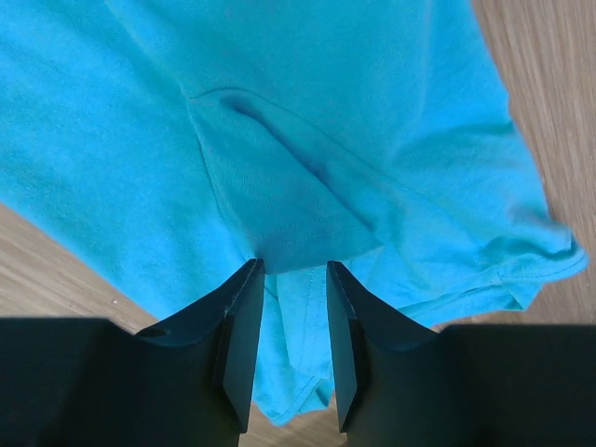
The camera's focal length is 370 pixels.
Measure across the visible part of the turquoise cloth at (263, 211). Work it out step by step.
Physical size: about 25.5 cm
Edges: (17, 211), (548, 211)
Size in pixels = 548 - 17 = 531 px
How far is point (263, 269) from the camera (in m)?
0.14
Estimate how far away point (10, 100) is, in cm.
12.3
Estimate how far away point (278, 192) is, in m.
0.14
